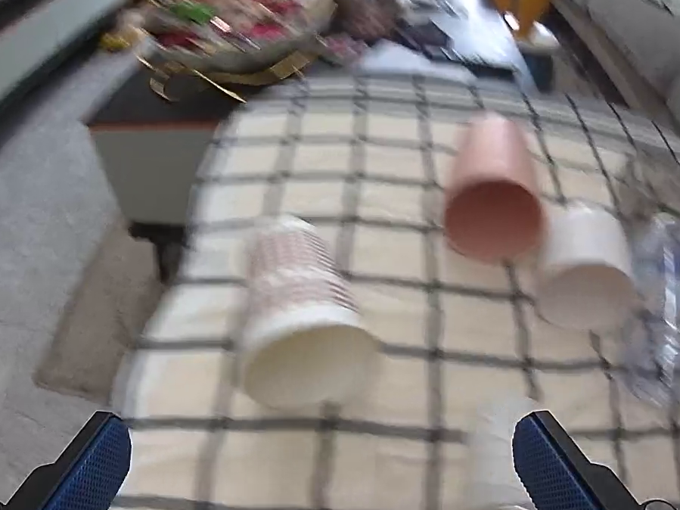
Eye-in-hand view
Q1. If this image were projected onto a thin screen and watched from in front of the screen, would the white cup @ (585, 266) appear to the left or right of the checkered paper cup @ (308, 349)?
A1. right

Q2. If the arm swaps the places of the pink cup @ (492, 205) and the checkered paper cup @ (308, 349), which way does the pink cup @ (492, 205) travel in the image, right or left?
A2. left

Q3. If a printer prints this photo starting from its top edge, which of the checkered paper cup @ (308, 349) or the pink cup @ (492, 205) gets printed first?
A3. the pink cup

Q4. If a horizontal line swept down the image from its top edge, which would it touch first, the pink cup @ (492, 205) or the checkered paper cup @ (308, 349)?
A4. the pink cup

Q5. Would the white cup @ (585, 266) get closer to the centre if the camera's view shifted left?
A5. no

